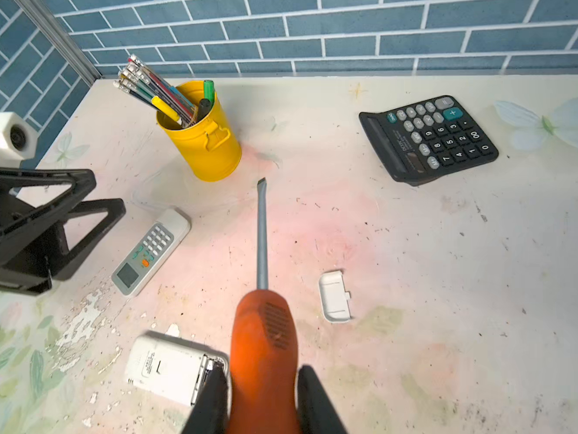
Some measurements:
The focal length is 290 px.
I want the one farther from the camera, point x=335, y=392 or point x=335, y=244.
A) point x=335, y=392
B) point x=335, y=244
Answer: B)
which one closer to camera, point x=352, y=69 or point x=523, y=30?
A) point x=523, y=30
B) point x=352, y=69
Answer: A)
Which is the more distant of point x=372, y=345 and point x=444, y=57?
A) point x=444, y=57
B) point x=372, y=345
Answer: A)
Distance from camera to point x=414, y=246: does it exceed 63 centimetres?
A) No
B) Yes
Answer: A)
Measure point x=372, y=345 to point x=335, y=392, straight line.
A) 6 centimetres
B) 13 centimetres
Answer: A)
